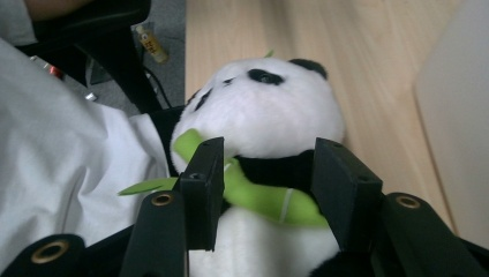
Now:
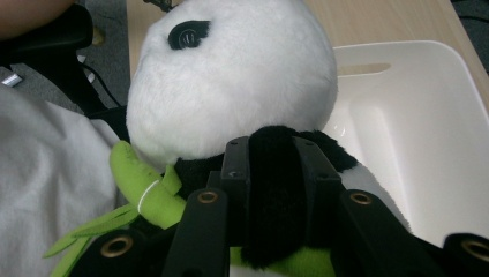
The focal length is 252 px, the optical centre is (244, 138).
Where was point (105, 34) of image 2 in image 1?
[169, 52]
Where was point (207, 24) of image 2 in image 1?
moved
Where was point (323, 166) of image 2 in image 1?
on the gripper
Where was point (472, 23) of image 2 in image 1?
out of view
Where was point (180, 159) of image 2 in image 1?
moved
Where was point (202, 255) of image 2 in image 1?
on the gripper
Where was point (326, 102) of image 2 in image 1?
moved
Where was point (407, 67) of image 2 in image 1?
out of view
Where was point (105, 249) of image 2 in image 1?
on the gripper
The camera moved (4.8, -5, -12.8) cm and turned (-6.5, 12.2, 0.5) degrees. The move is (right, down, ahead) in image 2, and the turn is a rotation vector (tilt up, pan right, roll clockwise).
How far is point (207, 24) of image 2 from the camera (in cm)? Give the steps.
In image 1: it moved, so can't triangulate
Depth: about 14.6 cm
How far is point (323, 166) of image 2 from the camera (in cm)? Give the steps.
In image 1: it moves with the camera, so can't triangulate
Depth: about 8.0 cm
